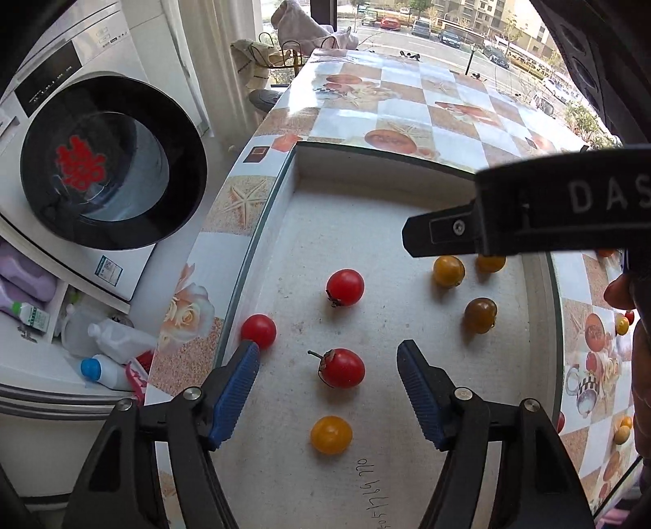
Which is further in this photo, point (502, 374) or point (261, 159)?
point (261, 159)

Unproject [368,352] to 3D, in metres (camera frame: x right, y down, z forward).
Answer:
(0.024, 0.044, 0.143)

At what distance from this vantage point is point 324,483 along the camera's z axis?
11.1 cm

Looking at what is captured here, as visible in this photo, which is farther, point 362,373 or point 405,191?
point 405,191

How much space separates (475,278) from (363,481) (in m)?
0.156

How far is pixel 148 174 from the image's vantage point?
1.607 feet

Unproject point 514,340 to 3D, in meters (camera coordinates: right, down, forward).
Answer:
(0.137, 0.046, 0.143)

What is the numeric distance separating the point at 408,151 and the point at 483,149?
110 mm

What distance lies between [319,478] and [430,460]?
6.8 centimetres

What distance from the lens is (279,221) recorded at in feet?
0.571

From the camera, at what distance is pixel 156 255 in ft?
2.562

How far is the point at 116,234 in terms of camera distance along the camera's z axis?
0.497 m

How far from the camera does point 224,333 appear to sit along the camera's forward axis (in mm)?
119

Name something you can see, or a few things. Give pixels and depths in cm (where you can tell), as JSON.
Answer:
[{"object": "shallow white tray", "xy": [407, 170], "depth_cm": 17.6}, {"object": "red stemmed tomato", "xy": [341, 368], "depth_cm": 12.2}, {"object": "washing machine", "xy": [106, 162]}]

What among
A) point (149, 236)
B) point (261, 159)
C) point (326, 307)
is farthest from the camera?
point (149, 236)

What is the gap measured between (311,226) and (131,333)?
0.705 meters

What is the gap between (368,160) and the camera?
176mm

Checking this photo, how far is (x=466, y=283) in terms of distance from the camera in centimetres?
16.0
